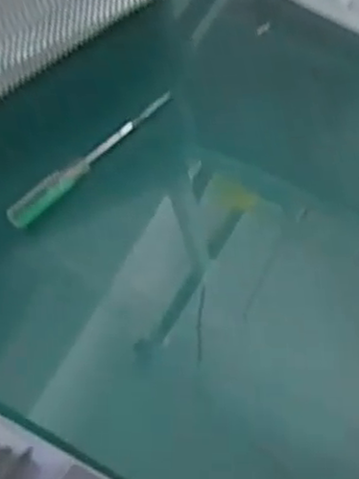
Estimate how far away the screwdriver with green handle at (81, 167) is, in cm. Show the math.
Opposite edges: (10, 224), (167, 92)
Real size ≈ 12.5 cm
Apparent size = √((167 - 10)² + (224 - 92)²) = 205 px
Focal length ≈ 710 px
Depth = focal length × real size / apparent size = 710 × 12.5 / 205 = 43.3 cm
